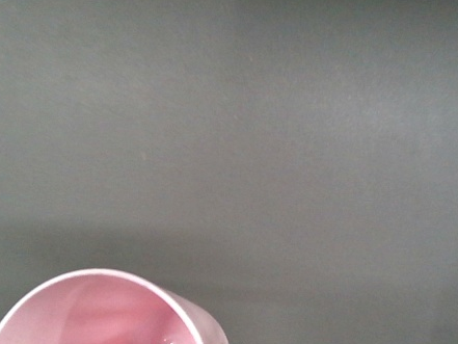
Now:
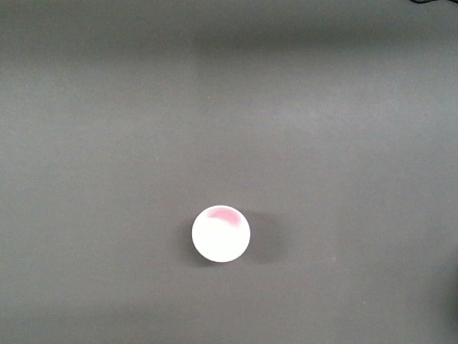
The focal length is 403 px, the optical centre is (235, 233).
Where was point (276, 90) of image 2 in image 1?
[378, 67]
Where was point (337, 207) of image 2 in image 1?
[443, 286]
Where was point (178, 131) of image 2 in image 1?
[189, 115]
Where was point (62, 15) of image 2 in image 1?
out of view
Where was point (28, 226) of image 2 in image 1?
out of view
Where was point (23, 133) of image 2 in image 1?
out of view
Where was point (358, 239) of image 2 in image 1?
out of view
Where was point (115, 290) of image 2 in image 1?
out of view
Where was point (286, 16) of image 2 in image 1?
out of view
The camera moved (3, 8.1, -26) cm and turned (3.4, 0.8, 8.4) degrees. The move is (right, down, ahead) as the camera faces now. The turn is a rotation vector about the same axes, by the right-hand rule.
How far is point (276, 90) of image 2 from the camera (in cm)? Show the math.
Same point in image 1: (378, 67)
Lens distortion: small
Corrected for the turn = (378, 67) rotated by (-3.4, -0.8, -8.4) degrees = (345, 77)
Parallax in x = 345 - 276 = 69 px
Pixels from centre = 345 - 235 = 110 px
Depth = (focal length * move right - pixels from centre * move ahead) / parallax = (403 * 3 - 110 * (-26)) / 69 = (1209 - (-2860)) / 69 = 4069 / 69 = 59.0 cm
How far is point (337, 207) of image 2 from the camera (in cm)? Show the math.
Same point in image 1: (443, 286)
Lens distortion: small
Corrected for the turn = (443, 286) rotated by (-3.4, -0.8, -8.4) degrees = (445, 279)
Parallax in x = 445 - 337 = 108 px
Pixels from centre = 445 - 235 = 210 px
Depth = (focal length * move right - pixels from centre * move ahead) / parallax = (403 * 3 - 210 * (-26)) / 108 = (1209 - (-5460)) / 108 = 6669 / 108 = 61.8 cm
